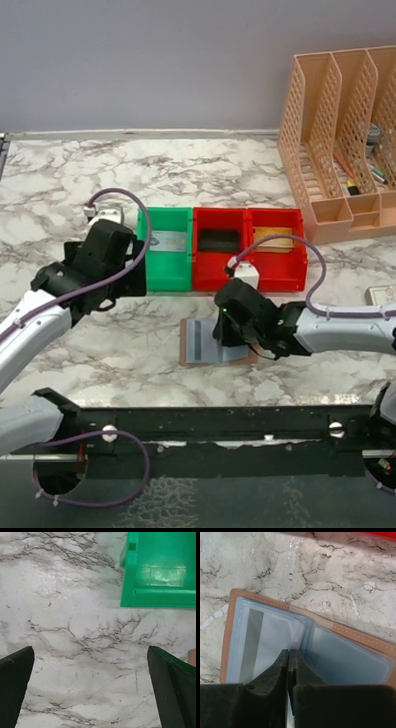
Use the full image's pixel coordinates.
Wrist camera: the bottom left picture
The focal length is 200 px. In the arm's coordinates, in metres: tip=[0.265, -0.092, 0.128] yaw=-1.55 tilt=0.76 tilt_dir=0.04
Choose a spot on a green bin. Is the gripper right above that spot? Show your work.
Green bin: pixel (170, 591)
Spot straight below the gripper: (95, 629)
Gap right in the image ≈ 0.082 m
Gap up in the image ≈ 0.047 m
Image right, in the arm's axes = (cos(yaw), sin(yaw)) = (cos(-1.55), sin(-1.55)) = (0.021, -1.000)
Image up, in the arm's axes = (-sin(yaw), cos(yaw)) = (1.000, 0.021)
Move = gap right · image right + gap up · image up = 0.082 · (0.021, -1.000) + 0.047 · (1.000, 0.021) = (0.049, -0.081) m
Goal = tip + move = (0.265, -0.092) + (0.049, -0.081) = (0.314, -0.173) m
Distance to move = √(0.049² + (-0.081)²) = 0.095 m
Lined up (within 0.02 m)? 0.095 ≥ 0.02, so no
